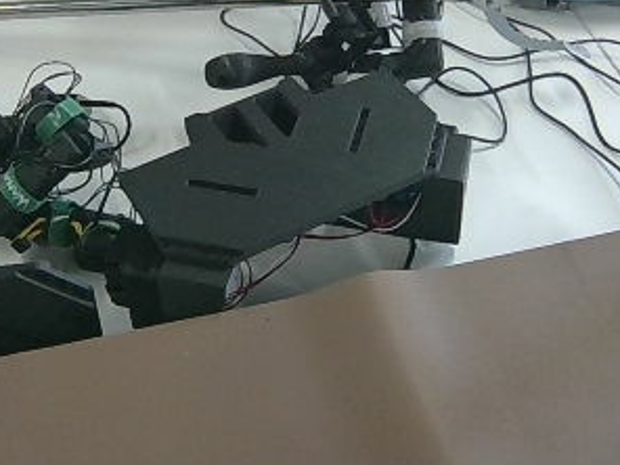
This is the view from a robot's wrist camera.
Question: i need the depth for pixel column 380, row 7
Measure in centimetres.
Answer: Roughly 93.0 centimetres.

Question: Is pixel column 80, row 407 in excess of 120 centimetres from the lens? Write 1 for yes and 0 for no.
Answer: 0

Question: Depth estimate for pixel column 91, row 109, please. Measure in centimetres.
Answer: Roughly 93.0 centimetres.

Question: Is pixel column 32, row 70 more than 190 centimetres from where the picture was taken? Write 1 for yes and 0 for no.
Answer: 0

